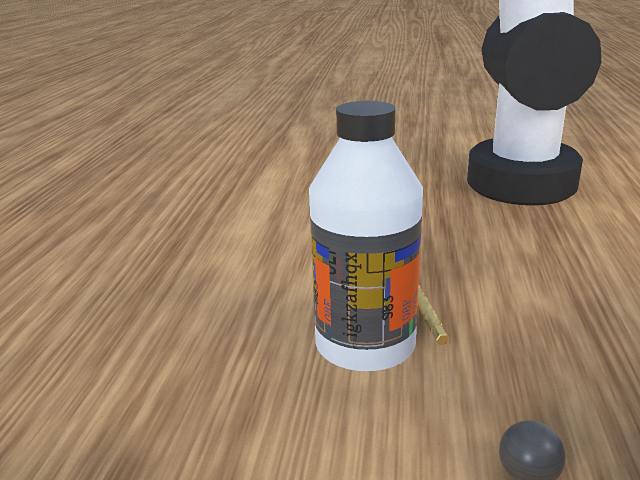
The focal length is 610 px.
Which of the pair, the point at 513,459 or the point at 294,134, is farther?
the point at 294,134

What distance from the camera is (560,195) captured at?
538 millimetres

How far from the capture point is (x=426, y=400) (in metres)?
0.320

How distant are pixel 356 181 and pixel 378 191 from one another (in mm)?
12

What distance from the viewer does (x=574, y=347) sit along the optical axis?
1.170 ft

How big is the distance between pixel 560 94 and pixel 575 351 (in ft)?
0.797

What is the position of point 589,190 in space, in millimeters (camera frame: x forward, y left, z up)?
(568, -252, 46)

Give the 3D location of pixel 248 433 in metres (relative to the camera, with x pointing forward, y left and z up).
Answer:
(0.303, 0.036, -0.097)

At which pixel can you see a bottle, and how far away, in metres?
(365, 243), 0.307 metres

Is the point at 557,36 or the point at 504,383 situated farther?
the point at 557,36

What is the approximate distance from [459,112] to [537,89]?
0.331 metres

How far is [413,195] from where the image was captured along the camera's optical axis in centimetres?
30.9

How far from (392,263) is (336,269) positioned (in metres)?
0.029

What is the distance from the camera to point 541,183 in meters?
0.528

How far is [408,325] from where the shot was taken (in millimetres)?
342

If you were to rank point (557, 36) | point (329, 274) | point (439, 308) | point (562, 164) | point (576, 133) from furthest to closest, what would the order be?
1. point (576, 133)
2. point (562, 164)
3. point (557, 36)
4. point (439, 308)
5. point (329, 274)

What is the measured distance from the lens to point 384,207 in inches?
11.81

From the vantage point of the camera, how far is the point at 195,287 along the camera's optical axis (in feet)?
1.418
